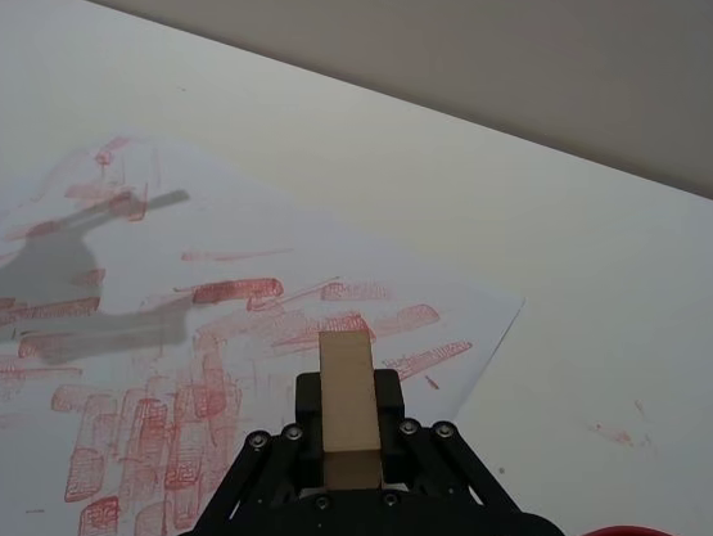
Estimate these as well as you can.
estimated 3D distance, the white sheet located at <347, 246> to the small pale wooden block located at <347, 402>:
4.7 in.
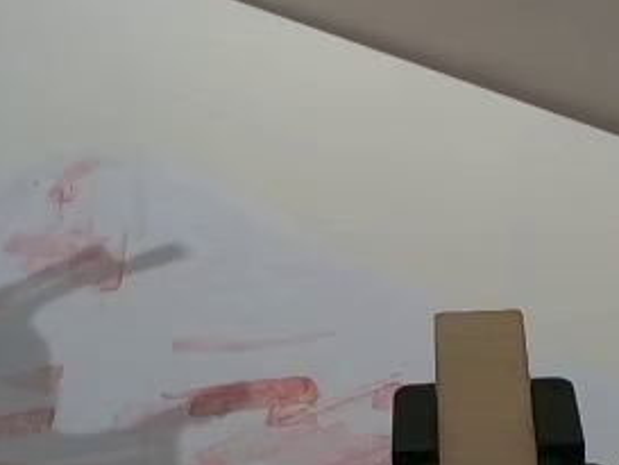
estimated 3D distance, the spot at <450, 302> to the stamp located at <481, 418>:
7.0 in.
